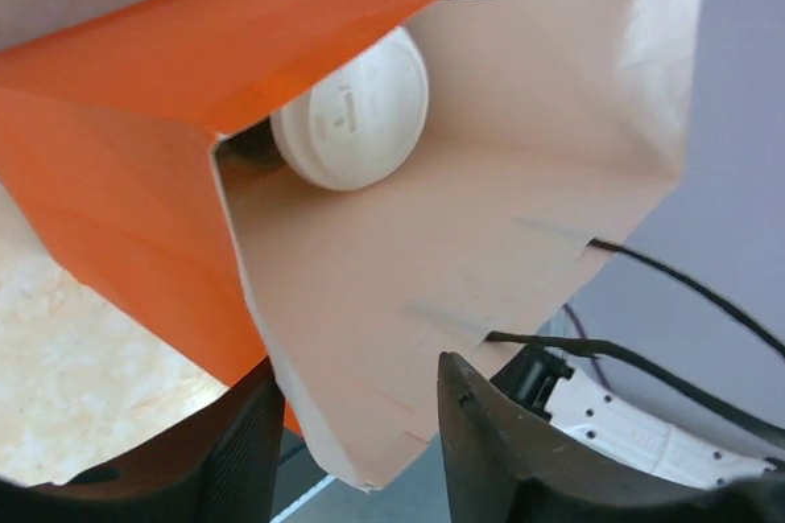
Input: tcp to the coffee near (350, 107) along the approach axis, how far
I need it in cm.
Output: 16.7 cm
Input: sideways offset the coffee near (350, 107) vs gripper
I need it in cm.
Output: left 0.6 cm
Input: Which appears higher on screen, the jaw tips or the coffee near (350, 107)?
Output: the coffee near (350, 107)
